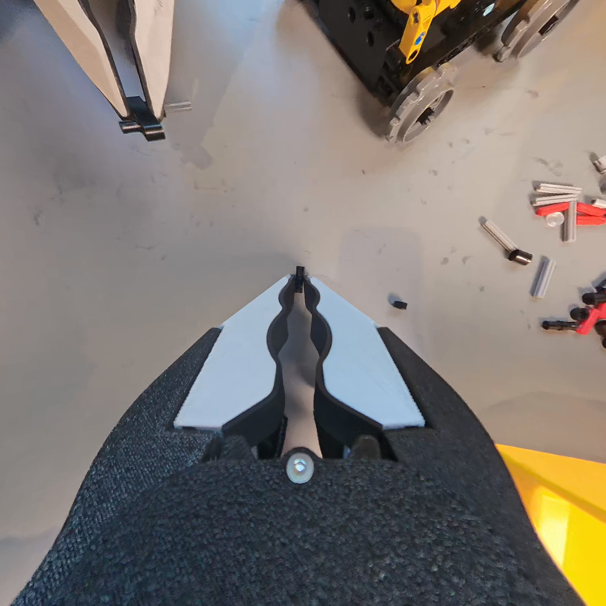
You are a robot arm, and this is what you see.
In camera coordinates, the point at [418, 270] has a depth of 15 centimeters.
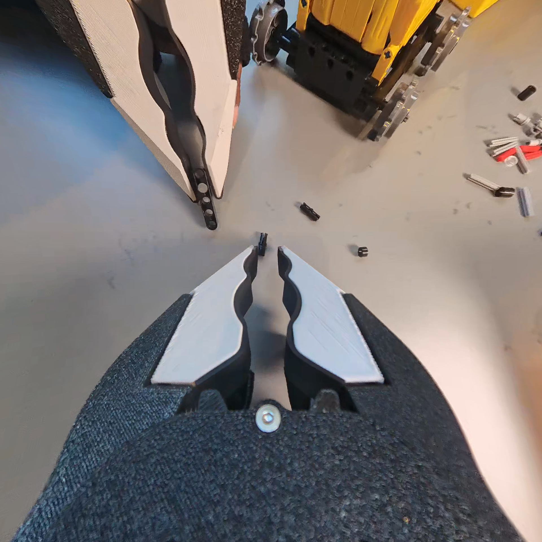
In camera coordinates, the point at [464, 404] has a depth of 15 centimeters.
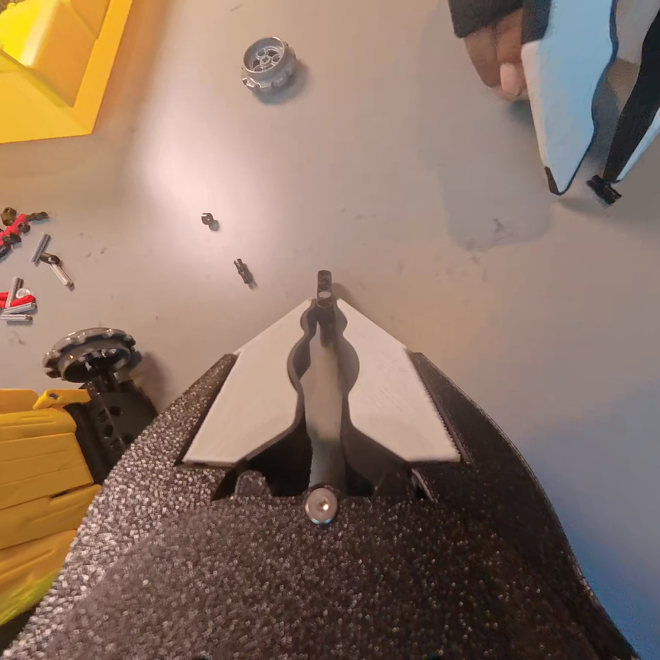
In camera coordinates, the point at [228, 8] has a depth of 22 centimeters.
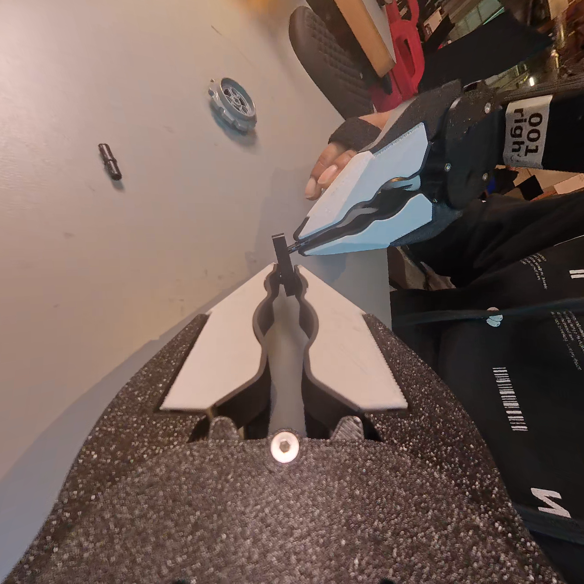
In camera coordinates, the point at [336, 164] has a depth of 17 centimeters.
